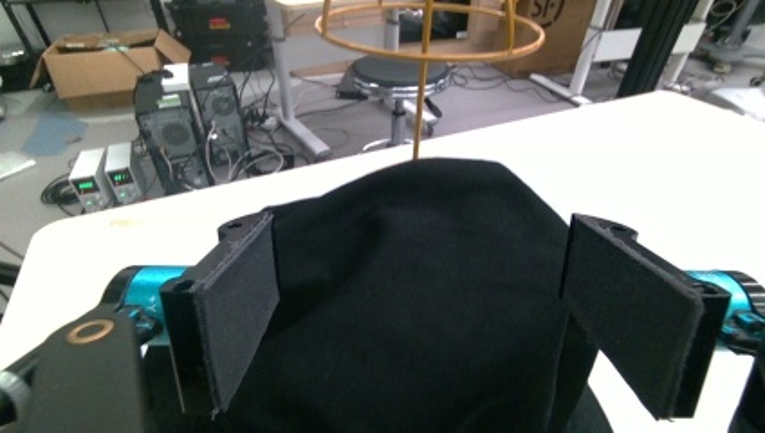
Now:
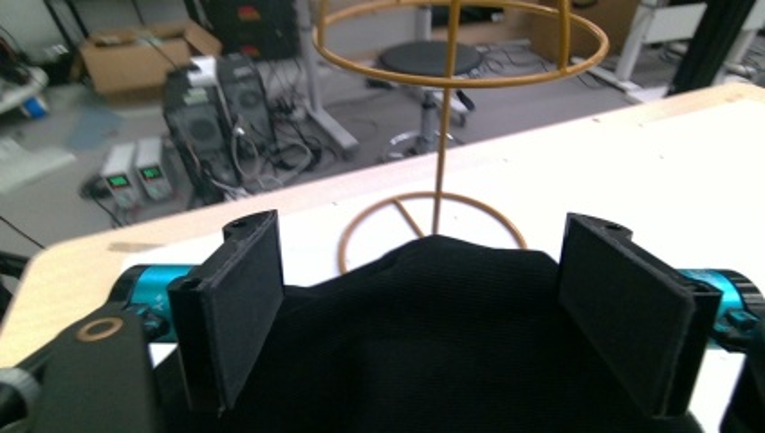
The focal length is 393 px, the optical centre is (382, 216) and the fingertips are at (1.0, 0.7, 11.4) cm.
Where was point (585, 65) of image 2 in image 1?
[528, 49]
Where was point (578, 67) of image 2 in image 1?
[522, 50]
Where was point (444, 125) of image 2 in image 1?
[419, 120]
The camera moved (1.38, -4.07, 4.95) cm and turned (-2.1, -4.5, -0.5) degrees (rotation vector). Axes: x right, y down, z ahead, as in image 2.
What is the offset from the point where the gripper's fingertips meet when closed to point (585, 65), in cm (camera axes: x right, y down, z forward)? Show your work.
Same point in image 1: (528, 49)
Lens distortion: small
With the camera's turn undone = (528, 49) rotated by (2.1, 4.5, 0.5) degrees = (569, 27)
Parallax in y = 27 - 65 = -38 px
Pixels from centre = 27 - 216 = -189 px
Depth = (focal length · move down - pixels from centre · move ahead) / parallax = (393 · (-4.07) - (-189) · 4.95) / (-38) = (-1599.51 - (-935.55)) / (-38) = -663.96 / (-38) = 17.5 cm
Right of the camera = (x - centre x) · depth / focal length = (585 - 382) · 17.5 / 393 = 9.0 cm
Down from the camera = (y - centre y) · depth / focal length = (65 - 216) · 17.5 / 393 = -6.7 cm
Offset = (right, down, depth) - fingertips = (9.0, -6.7, 17.5) - (1.0, 0.7, 11.4) = (8.0, -7.4, 6.1) cm
Between the fingers? no
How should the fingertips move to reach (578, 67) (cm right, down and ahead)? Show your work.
Same point in image 1: (522, 50)
Lens distortion: small
With the camera's turn undone = (522, 50) rotated by (2.1, 4.5, 0.5) degrees = (562, 28)
Parallax in y = 28 - 67 = -39 px
Pixels from centre = 28 - 216 = -188 px
Depth = (focal length · move down - pixels from centre · move ahead) / parallax = (393 · (-4.07) - (-188) · 4.95) / (-39) = (-1599.51 - (-930.6)) / (-39) = -668.91 / (-39) = 17.2 cm
Right of the camera = (x - centre x) · depth / focal length = (578 - 382) · 17.2 / 393 = 8.6 cm
Down from the camera = (y - centre y) · depth / focal length = (67 - 216) · 17.2 / 393 = -6.5 cm
Offset = (right, down, depth) - fingertips = (8.6, -6.5, 17.2) - (1.0, 0.7, 11.4) = (7.6, -7.2, 5.8) cm
Between the fingers? no
